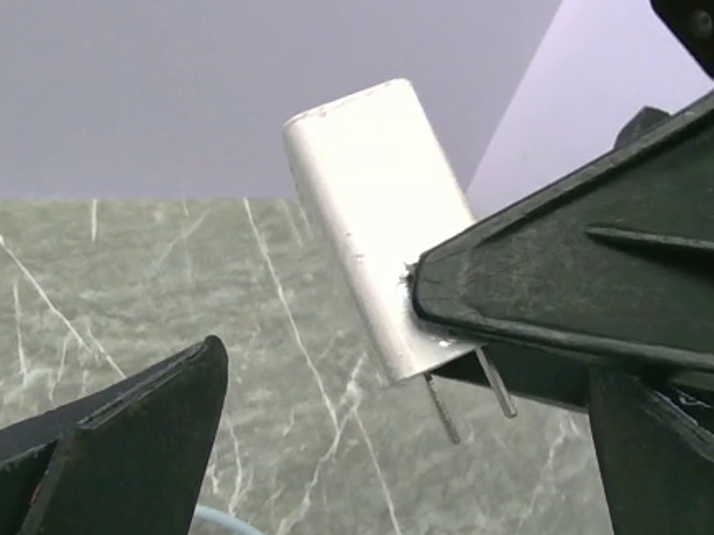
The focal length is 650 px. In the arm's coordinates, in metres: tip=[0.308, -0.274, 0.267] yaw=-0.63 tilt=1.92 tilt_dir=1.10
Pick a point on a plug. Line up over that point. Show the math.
Plug: pixel (375, 222)
Where the gripper would land: below the picture
Offset right in the picture ~ -0.019 m
Offset up in the picture ~ -0.013 m, ignoring height (the point only appears above the landing spot because of the viewpoint)
Picture right, in the arm's axes = (cos(yaw), sin(yaw)) = (cos(-0.63), sin(-0.63)) = (0.808, -0.589)
Picture up, in the arm's axes = (-sin(yaw), cos(yaw)) = (0.589, 0.808)
Move = offset right * picture right + offset up * picture up = -0.019 * (0.808, -0.589) + (-0.013) * (0.589, 0.808) = (-0.023, 0.001) m
New position = tip + move = (0.308, -0.274) + (-0.023, 0.001) = (0.285, -0.273) m
Distance to move = sqrt((-0.023)**2 + 0.001**2) = 0.023 m
Lined up before the move (within 0.02 m)? 0.023 >= 0.02, so no
